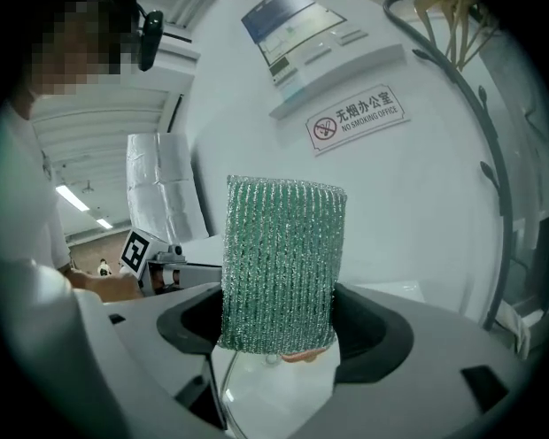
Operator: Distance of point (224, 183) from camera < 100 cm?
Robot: yep
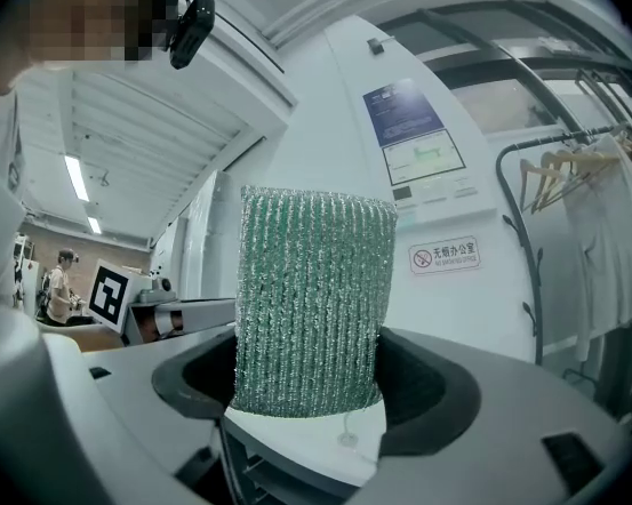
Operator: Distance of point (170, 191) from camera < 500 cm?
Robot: yep
